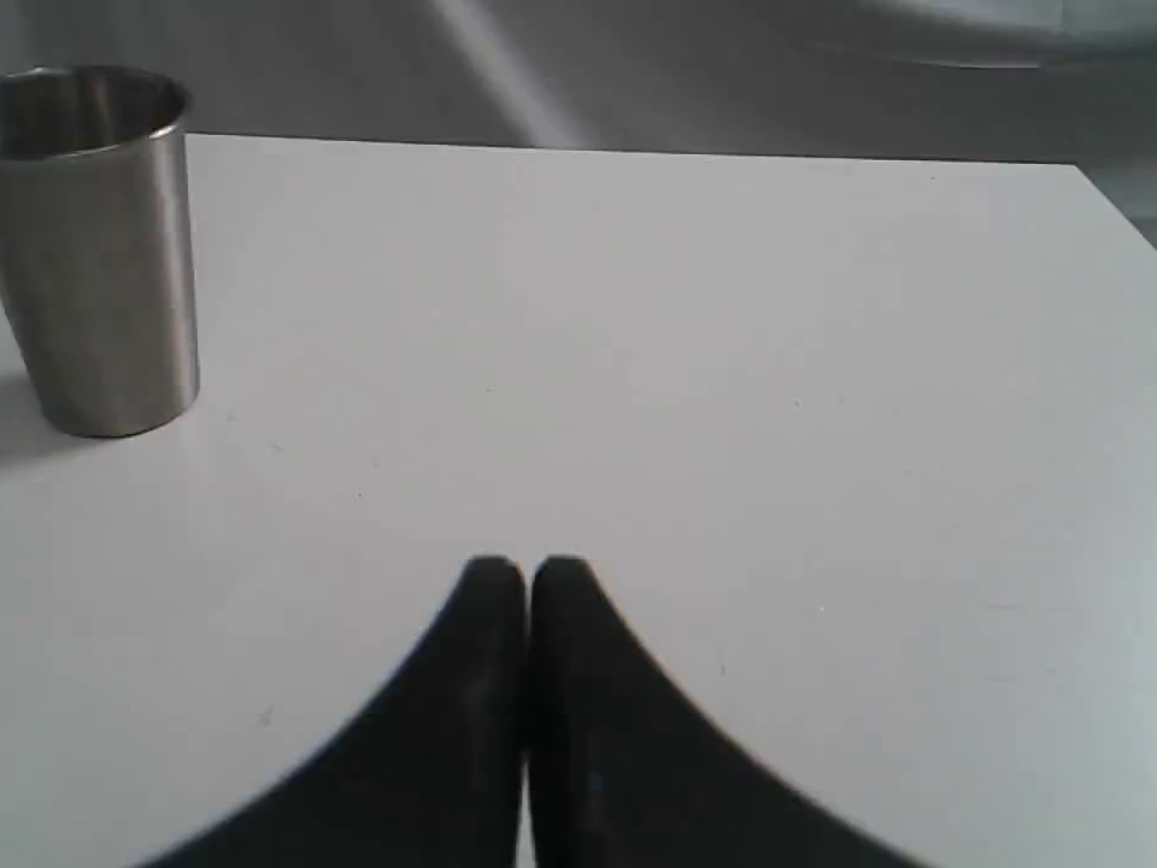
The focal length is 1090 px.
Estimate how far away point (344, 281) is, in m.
0.551
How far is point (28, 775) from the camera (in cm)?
30.7
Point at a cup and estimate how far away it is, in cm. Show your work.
Pixel: (100, 261)
Opposite edges: (54, 68), (65, 431)
Size in pixels = √((65 - 54)² + (431 - 68)²) = 363 px
Actual size ≈ 14.0 cm
Depth = focal length × actual size / size in pixels = 1090 × 14.0 / 363 = 42.0 cm
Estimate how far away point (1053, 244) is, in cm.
61.5
